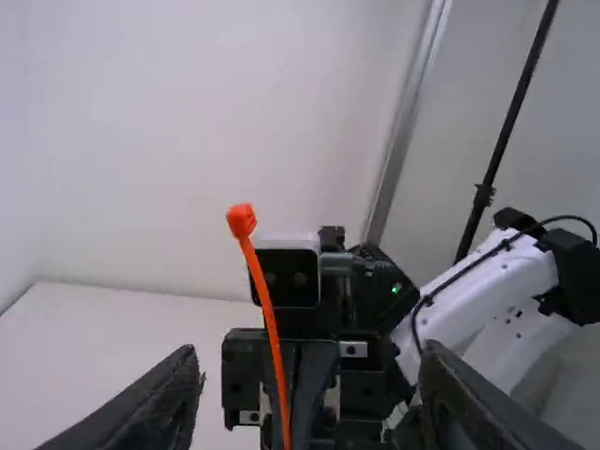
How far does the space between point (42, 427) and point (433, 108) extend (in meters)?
0.967

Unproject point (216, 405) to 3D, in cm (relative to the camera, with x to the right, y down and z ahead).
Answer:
(-16.2, 31.2, 64.1)

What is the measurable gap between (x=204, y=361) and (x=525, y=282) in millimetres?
609

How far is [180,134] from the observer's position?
0.822m

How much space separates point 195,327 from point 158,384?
2.697ft

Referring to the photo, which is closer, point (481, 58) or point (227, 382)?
point (227, 382)

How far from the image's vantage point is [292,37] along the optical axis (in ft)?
2.595

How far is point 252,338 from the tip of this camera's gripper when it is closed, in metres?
0.141

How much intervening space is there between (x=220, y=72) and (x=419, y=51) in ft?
1.461

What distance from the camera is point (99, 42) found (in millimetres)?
740

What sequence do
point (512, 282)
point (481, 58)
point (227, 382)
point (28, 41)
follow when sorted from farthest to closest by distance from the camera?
point (481, 58) → point (28, 41) → point (512, 282) → point (227, 382)

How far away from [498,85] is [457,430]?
0.989 meters

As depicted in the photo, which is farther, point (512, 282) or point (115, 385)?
point (115, 385)

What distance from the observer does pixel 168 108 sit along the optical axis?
800mm

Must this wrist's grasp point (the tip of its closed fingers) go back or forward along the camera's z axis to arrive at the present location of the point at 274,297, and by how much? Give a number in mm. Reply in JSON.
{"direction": "forward", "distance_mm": 132}

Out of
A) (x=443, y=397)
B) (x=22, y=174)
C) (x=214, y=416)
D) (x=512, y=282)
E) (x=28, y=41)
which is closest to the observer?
(x=443, y=397)

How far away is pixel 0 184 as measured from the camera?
2.319 ft

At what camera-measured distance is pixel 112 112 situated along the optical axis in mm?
785

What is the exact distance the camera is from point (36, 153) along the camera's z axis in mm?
786

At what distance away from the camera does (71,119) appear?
77.7 centimetres

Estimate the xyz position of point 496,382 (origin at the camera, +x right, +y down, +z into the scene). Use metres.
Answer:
(0.208, 0.171, 0.401)

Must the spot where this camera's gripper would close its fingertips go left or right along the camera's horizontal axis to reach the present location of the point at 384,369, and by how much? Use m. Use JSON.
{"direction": "right", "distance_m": 0.049}

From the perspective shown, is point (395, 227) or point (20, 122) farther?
point (395, 227)

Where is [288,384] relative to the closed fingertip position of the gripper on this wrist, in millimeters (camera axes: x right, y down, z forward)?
(-11, 45, 91)

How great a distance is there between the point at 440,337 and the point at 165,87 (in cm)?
74.0

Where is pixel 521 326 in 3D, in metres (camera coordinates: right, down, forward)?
(0.232, 0.107, 0.394)

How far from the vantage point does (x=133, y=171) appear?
0.831 m
